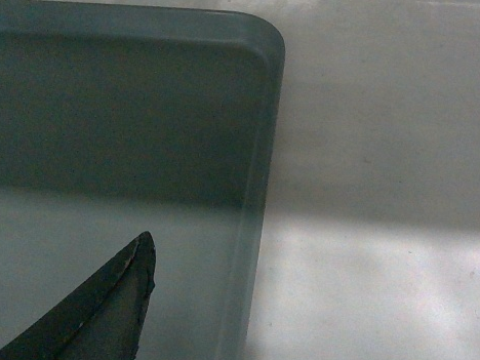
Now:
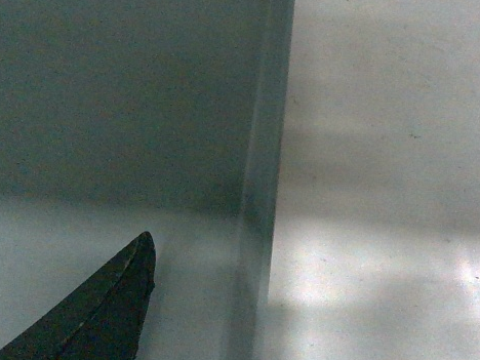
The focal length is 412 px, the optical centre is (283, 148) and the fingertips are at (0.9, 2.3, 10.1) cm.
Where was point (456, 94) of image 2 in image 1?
[397, 134]
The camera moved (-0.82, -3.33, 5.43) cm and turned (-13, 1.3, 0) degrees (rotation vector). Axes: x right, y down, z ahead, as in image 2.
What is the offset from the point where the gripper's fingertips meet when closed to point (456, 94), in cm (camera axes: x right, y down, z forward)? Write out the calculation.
Same point in image 1: (397, 134)
Lens distortion: small
With the camera's turn undone = (397, 134) rotated by (13, -1.3, 0) degrees = (391, 38)
Shift in x = 391 - 456 = -65 px
Pixels from centre = 391 - 283 = 108 px
Depth = (focal length * move right - pixels from centre * move ahead) / shift = (412 * (-0.82) - 108 * 5.43) / (-65) = (-337.84 - 586.44) / (-65) = -924.28 / (-65) = 14.2 cm
Right of the camera = (x - centre x) * depth / focal length = (456 - 283) * 14.2 / 412 = 6.0 cm
Down from the camera = (y - centre y) * depth / focal length = (94 - 148) * 14.2 / 412 = -1.9 cm
From the fingertips = (right, down, depth) - fingertips = (6.0, -1.9, 14.2) - (0.9, 2.3, 10.1) = (5.1, -4.2, 4.1) cm
Between the fingers? no
